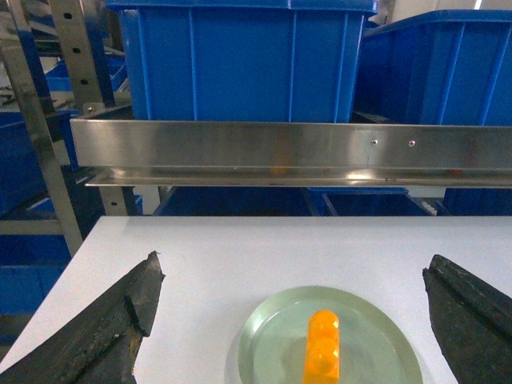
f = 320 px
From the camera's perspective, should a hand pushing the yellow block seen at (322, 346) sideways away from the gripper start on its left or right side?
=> left
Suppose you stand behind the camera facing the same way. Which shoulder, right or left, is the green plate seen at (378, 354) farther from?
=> left
